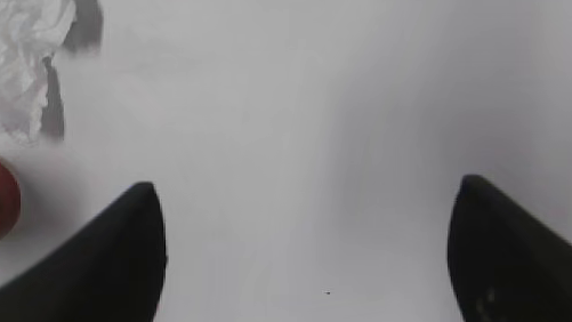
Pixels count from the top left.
the tissue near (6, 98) left or right of hand - left
gripper approach distance the tissue - 17 centimetres
